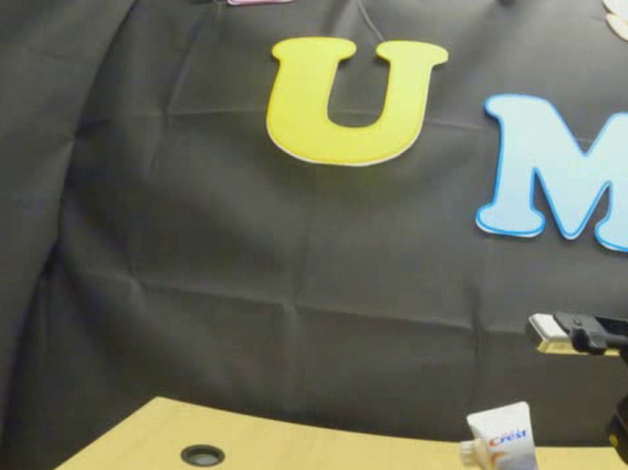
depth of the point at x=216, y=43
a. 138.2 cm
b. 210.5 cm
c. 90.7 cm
c. 90.7 cm
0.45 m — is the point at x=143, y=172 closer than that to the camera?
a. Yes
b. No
b. No
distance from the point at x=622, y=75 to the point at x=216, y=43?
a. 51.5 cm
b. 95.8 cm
b. 95.8 cm
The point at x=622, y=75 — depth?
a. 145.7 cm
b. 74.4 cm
b. 74.4 cm
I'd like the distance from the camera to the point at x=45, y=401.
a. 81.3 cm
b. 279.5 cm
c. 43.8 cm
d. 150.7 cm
a. 81.3 cm
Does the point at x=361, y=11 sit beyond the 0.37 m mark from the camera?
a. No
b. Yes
b. Yes
